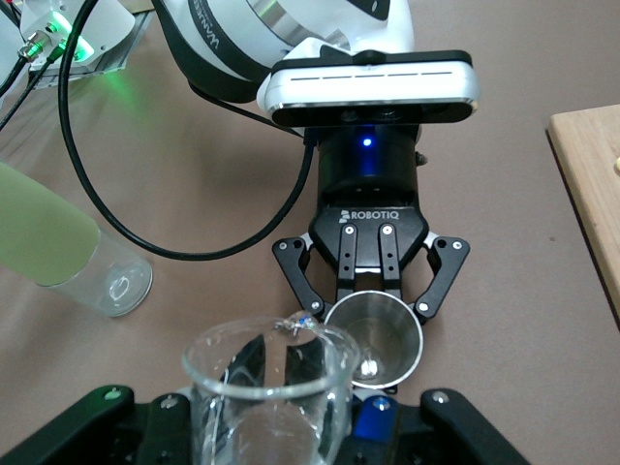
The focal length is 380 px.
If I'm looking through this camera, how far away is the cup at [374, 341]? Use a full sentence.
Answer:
Relative to the camera, the cup at [374, 341] sits at a depth of 21.8 centimeters.
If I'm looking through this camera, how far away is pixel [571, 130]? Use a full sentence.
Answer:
Relative to the camera, pixel [571, 130] sits at a depth of 34.5 centimeters.
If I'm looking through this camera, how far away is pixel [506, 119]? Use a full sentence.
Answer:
Relative to the camera, pixel [506, 119] sits at a depth of 39.3 centimeters.
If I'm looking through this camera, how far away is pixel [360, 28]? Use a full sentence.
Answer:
Relative to the camera, pixel [360, 28] sits at a depth of 27.2 centimeters.
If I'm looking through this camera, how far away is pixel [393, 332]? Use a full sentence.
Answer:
Relative to the camera, pixel [393, 332] sits at a depth of 21.3 centimeters.
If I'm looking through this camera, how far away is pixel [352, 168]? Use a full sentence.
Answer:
Relative to the camera, pixel [352, 168] sits at a depth of 24.2 centimeters.
